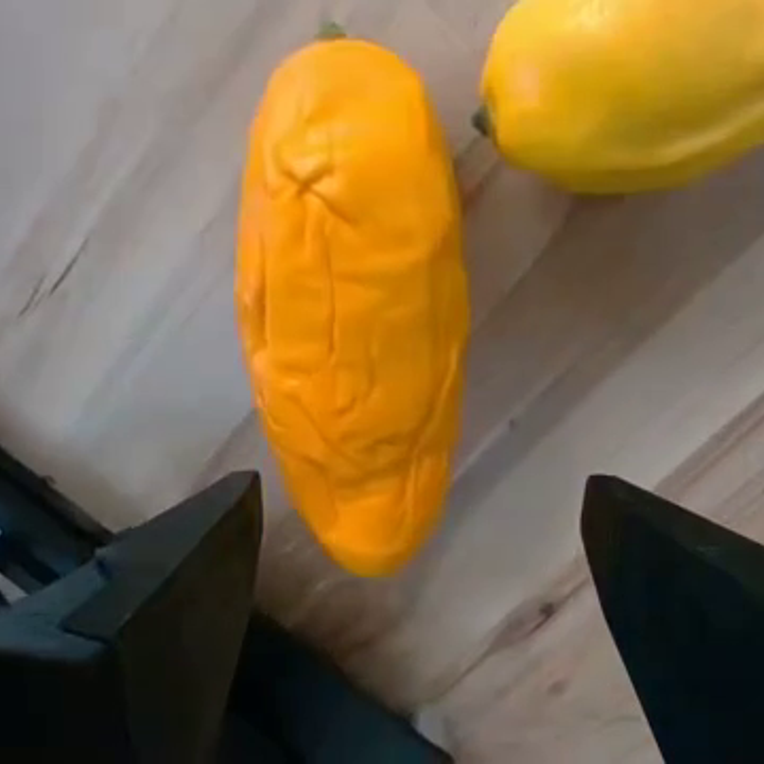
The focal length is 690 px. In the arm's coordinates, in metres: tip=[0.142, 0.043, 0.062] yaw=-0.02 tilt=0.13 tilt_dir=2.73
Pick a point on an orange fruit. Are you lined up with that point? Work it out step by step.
Orange fruit: pixel (351, 298)
Where the gripper would land: (444, 427)
Error right in the image: about -0.019 m
Error up in the image: about 0.028 m
Image right, in the arm's axes = (cos(yaw), sin(yaw)) = (cos(-0.02), sin(-0.02)) = (1.000, -0.020)
Image up, in the arm's axes = (-sin(yaw), cos(yaw)) = (0.020, 1.000)
Move = error right * image right + error up * image up = -0.019 * (1.000, -0.020) + 0.028 * (0.020, 1.000) = (-0.018, 0.028) m
Goal = tip + move = (0.142, 0.043) + (-0.018, 0.028) = (0.124, 0.071) m
Distance to move = sqrt((-0.018)^2 + 0.028^2) = 0.033 m
Lined up (within 0.02 m)? 0.033 >= 0.02, so no
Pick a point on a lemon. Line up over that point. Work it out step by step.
Lemon: pixel (656, 85)
Where the gripper would land: (444, 427)
Error right in the image: about 0.035 m
Error up in the image: about 0.065 m
Image right, in the arm's axes = (cos(yaw), sin(yaw)) = (cos(-0.02), sin(-0.02)) = (1.000, -0.020)
Image up, in the arm's axes = (-sin(yaw), cos(yaw)) = (0.020, 1.000)
Move = error right * image right + error up * image up = 0.035 * (1.000, -0.020) + 0.065 * (0.020, 1.000) = (0.036, 0.064) m
Goal = tip + move = (0.142, 0.043) + (0.036, 0.064) = (0.178, 0.107) m
Distance to move = sqrt(0.036^2 + 0.064^2) = 0.073 m
Lined up to begin with (within 0.02 m)? 0.073 >= 0.02, so no
